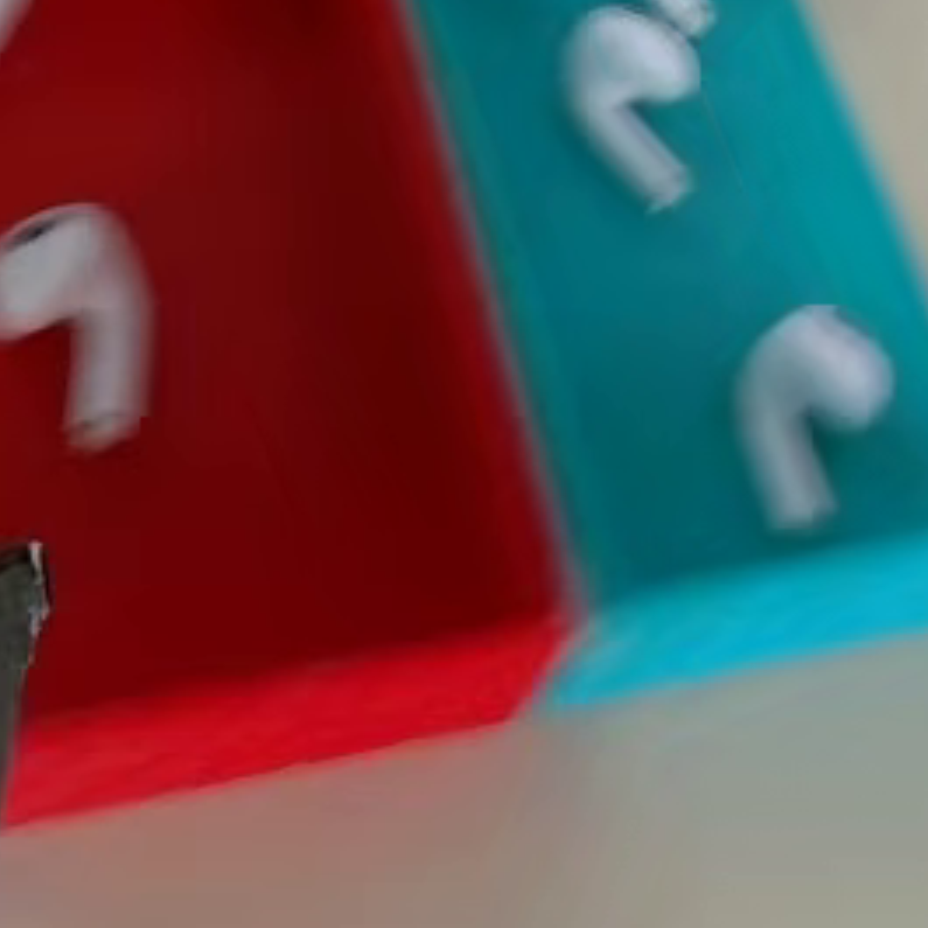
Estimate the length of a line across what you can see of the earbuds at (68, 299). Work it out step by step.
Physical size ≈ 3.4 cm
Edges: (7, 231), (147, 388)
Apparent size = sqrt((147 - 7)^2 + (388 - 231)^2) = 210 px
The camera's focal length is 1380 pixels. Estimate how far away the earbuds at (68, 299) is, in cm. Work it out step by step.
Distance from the camera = focal length * physical size / apparent size = 1380 * 3.4 / 210 = 22.3 cm
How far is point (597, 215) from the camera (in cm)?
24.1
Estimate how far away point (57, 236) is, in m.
0.211
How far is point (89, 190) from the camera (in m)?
0.227
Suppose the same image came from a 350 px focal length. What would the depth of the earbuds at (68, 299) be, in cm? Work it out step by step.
Distance from the camera = focal length * physical size / apparent size = 350 * 3.4 / 210 = 5.7 cm
